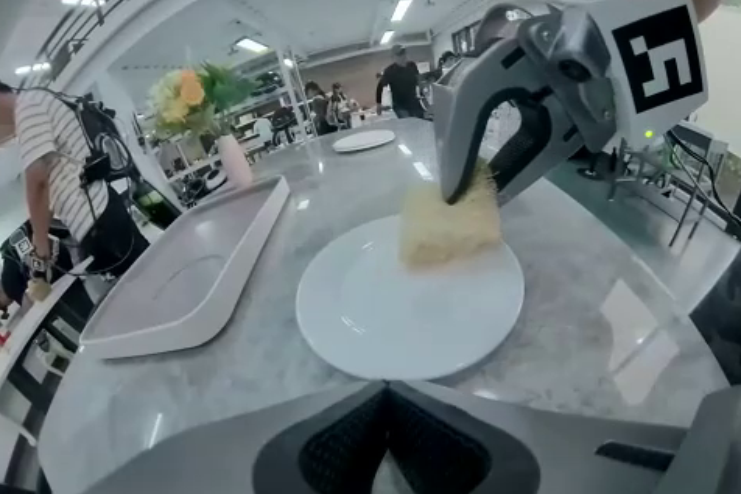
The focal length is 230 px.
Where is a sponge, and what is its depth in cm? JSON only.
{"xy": [438, 232], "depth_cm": 15.5}
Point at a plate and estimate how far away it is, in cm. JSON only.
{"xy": [379, 320], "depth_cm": 13.9}
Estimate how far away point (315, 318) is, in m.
0.143
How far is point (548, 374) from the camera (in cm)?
9.7
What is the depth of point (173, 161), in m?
2.386
